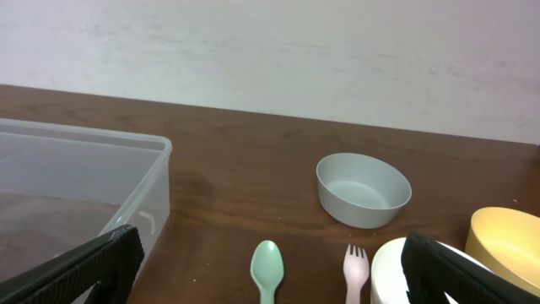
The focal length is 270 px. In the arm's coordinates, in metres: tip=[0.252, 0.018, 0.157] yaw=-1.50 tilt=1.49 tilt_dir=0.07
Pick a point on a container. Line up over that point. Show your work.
Container: at (85, 176)
Spot straight below the gripper: below the picture
Gap right in the picture ≈ -0.211 m
Gap up in the picture ≈ 0.195 m
Picture right, in the arm's axes = (cos(yaw), sin(yaw)) = (cos(-1.50), sin(-1.50)) = (0.071, -0.997)
Picture up, in the arm's axes = (-sin(yaw), cos(yaw)) = (0.997, 0.071)
Move = gap right * picture right + gap up * picture up = -0.211 * (0.071, -0.997) + 0.195 * (0.997, 0.071) = (0.179, 0.224) m
New position = tip + move = (0.252, 0.018) + (0.179, 0.224) = (0.431, 0.242) m
Length of the move = sqrt(0.179^2 + 0.224^2) = 0.287 m
Lined up before the move (within 0.02 m)? 0.287 >= 0.02, so no
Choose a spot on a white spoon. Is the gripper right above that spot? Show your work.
White spoon: at (267, 261)
Spot straight below the gripper: below the picture
Gap right in the picture ≈ 0.004 m
Gap up in the picture ≈ 0.121 m
Picture right, in the arm's axes = (cos(yaw), sin(yaw)) = (cos(-1.50), sin(-1.50)) = (0.071, -0.997)
Picture up, in the arm's axes = (-sin(yaw), cos(yaw)) = (0.997, 0.071)
Move = gap right * picture right + gap up * picture up = 0.004 * (0.071, -0.997) + 0.121 * (0.997, 0.071) = (0.121, 0.005) m
New position = tip + move = (0.252, 0.018) + (0.121, 0.005) = (0.373, 0.023) m
Length of the move = sqrt(0.121^2 + 0.005^2) = 0.121 m
Lined up (within 0.02 m)? 0.121 >= 0.02, so no
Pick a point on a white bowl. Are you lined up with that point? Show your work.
White bowl: at (364, 188)
Spot straight below the gripper: below the picture
Gap right in the picture ≈ 0.147 m
Gap up in the picture ≈ 0.261 m
Picture right, in the arm's axes = (cos(yaw), sin(yaw)) = (cos(-1.50), sin(-1.50)) = (0.071, -0.997)
Picture up, in the arm's axes = (-sin(yaw), cos(yaw)) = (0.997, 0.071)
Move = gap right * picture right + gap up * picture up = 0.147 * (0.071, -0.997) + 0.261 * (0.997, 0.071) = (0.271, -0.128) m
New position = tip + move = (0.252, 0.018) + (0.271, -0.128) = (0.523, -0.110) m
Length of the move = sqrt(0.271^2 + (-0.128)^2) = 0.300 m
Lined up (within 0.02 m)? 0.300 >= 0.02, so no
